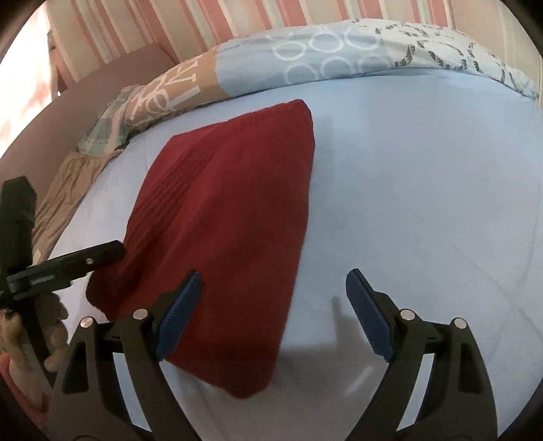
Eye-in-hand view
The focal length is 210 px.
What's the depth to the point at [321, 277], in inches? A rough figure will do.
6 inches.
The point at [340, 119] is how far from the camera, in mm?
302 millimeters.
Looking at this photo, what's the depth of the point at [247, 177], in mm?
163 millimeters.
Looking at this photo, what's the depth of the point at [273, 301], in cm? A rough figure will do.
14 centimeters.
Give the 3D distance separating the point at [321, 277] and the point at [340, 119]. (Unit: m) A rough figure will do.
0.26 meters.
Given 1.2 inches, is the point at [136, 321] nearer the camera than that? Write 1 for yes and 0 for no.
0
